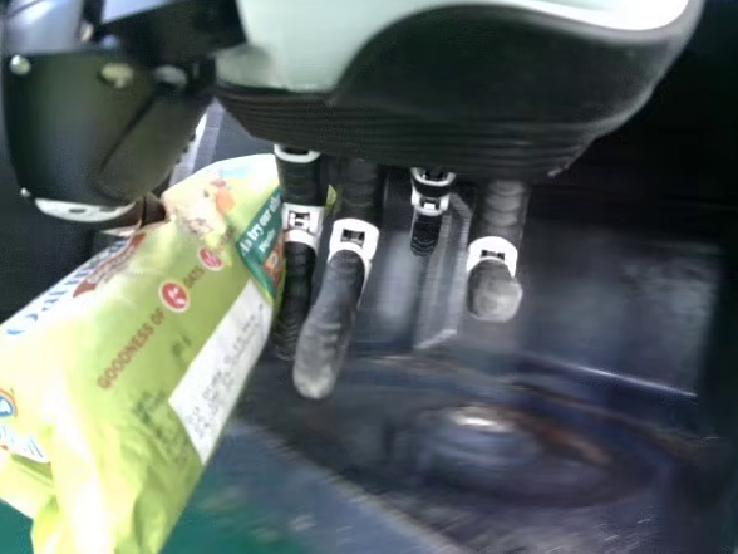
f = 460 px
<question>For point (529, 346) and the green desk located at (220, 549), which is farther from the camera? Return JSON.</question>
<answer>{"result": "point (529, 346)"}</answer>
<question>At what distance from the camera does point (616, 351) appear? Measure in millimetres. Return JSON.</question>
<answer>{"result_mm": 396}</answer>
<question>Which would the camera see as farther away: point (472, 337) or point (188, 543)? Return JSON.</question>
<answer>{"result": "point (472, 337)"}</answer>
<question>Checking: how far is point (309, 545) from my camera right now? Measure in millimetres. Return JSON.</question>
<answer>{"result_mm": 186}</answer>
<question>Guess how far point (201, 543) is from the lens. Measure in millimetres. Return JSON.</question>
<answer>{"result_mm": 184}</answer>
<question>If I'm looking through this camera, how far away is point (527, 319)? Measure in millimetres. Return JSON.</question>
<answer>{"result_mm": 452}</answer>
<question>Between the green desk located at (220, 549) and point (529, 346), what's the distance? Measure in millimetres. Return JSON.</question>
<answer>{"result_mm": 358}</answer>
